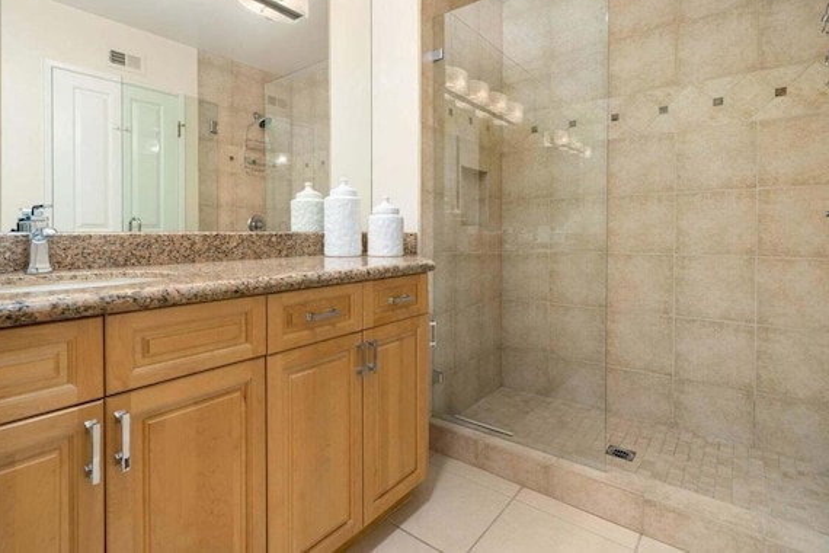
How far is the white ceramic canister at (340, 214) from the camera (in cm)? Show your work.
Endpoints: (343, 179), (342, 257)
True span ≈ 30.6 cm
Apparent span = √((343 − 342)² + (257 − 179)²) = 78 px
Focal length ≈ 410 px
Distance from the camera = focal length × true span / apparent span = 410 × 30.6 / 78 = 160.8 cm
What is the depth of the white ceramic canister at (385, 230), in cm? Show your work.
Endpoints: (386, 197), (385, 257)
True span ≈ 23.8 cm
Apparent span = √((386 − 385)² + (257 − 197)²) = 60 px
Distance from the camera = focal length × true span / apparent span = 410 × 23.8 / 60 = 162.6 cm
